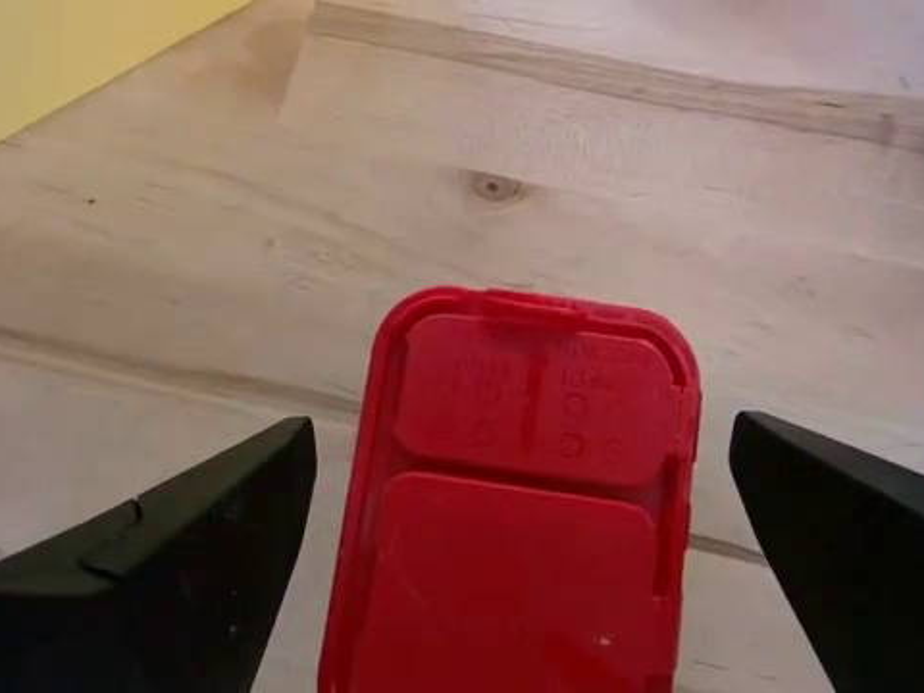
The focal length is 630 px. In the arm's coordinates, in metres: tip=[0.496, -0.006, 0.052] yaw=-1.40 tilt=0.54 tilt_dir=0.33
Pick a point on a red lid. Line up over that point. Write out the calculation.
Red lid: pixel (514, 530)
Spot straight below the gripper: (542, 452)
Error right in the image ~ -0.004 m
Error up in the image ~ -0.011 m
Image right, in the arm's axes = (cos(yaw), sin(yaw)) = (cos(-1.40), sin(-1.40)) = (0.170, -0.985)
Image up, in the arm's axes = (-sin(yaw), cos(yaw)) = (0.985, 0.170)
Move = error right * image right + error up * image up = -0.004 * (0.170, -0.985) + (-0.011) * (0.985, 0.170) = (-0.012, 0.002) m
New position = tip + move = (0.496, -0.006) + (-0.012, 0.002) = (0.484, -0.004) m
Distance to move = sqrt((-0.012)**2 + 0.002**2) = 0.012 m
Already lined up (within 0.02 m)? 0.012 < 0.02, so yes
